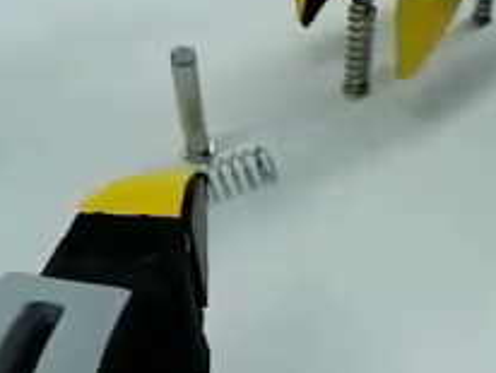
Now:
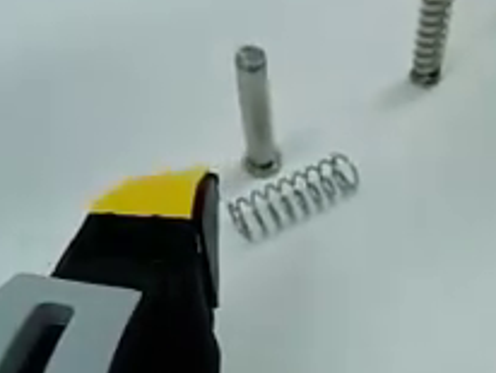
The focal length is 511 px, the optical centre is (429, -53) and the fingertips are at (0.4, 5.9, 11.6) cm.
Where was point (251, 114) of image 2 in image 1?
[186, 106]
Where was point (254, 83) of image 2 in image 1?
[186, 77]
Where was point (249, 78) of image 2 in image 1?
[181, 72]
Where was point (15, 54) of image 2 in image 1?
[7, 54]
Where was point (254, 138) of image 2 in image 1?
[189, 129]
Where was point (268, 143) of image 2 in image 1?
[201, 133]
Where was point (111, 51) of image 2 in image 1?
[89, 55]
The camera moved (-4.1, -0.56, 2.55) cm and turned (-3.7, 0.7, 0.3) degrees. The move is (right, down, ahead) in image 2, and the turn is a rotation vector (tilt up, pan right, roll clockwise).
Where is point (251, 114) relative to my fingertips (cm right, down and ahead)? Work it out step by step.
Match in image 1: (186, 106)
Lens distortion: too large to triangulate
Depth ~ 17.4 cm
Right of the camera ~ -6.6 cm
Down from the camera ~ 6.2 cm
Offset = (right, down, depth) - fingertips = (-6.6, 6.2, 17.4) - (0.4, 5.9, 11.6) = (-7.0, 0.3, 5.8) cm
If I closed now, would that point be between the fingertips? no
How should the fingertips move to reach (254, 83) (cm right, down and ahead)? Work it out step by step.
Match in image 1: (186, 77)
Lens distortion: too large to triangulate
Depth ~ 16.7 cm
Right of the camera ~ -6.1 cm
Down from the camera ~ 4.7 cm
Offset = (right, down, depth) - fingertips = (-6.1, 4.7, 16.7) - (0.4, 5.9, 11.6) = (-6.5, -1.2, 5.1) cm
If I closed now, would that point be between the fingertips? no
